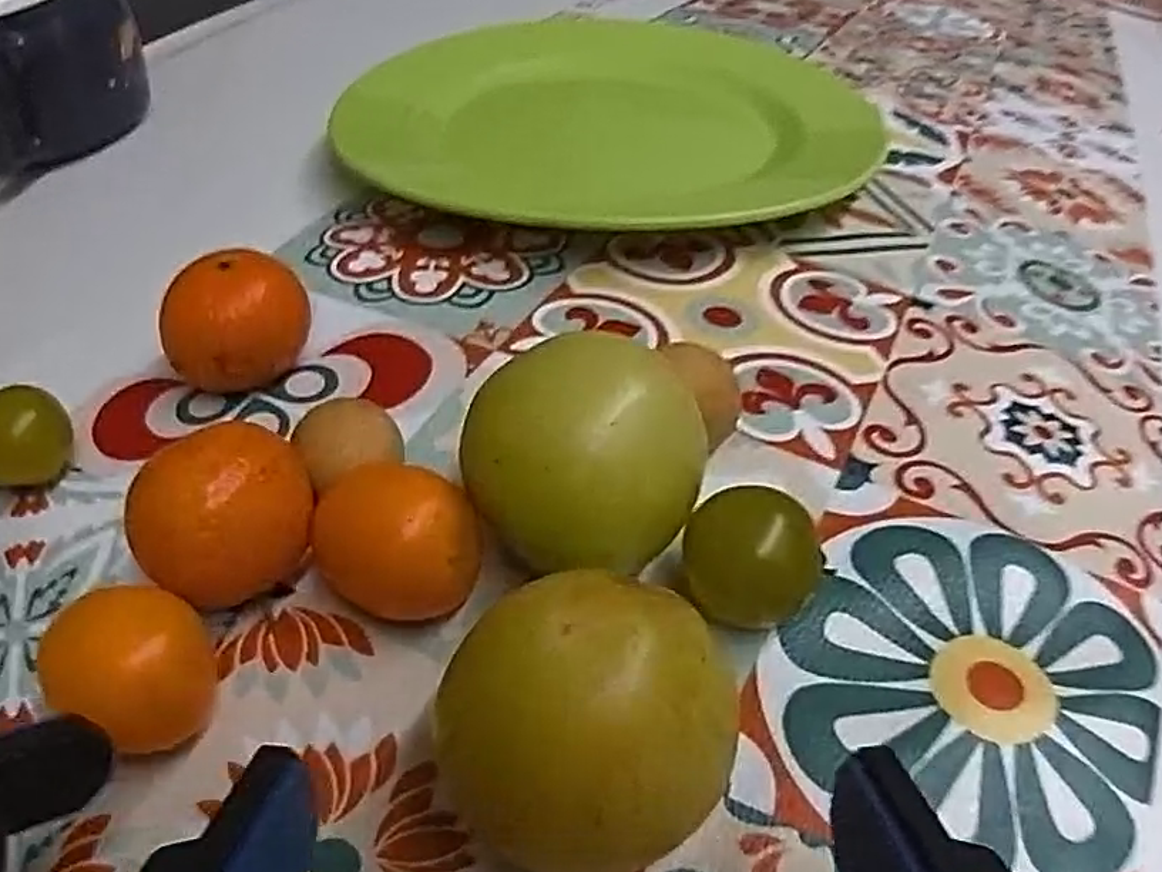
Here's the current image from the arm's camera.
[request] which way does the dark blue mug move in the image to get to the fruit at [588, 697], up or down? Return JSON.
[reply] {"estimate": "down"}
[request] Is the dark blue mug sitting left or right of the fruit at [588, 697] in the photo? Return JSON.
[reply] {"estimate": "left"}
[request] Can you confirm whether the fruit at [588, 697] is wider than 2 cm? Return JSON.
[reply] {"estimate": true}
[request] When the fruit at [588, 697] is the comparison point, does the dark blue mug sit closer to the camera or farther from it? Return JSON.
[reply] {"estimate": "farther"}
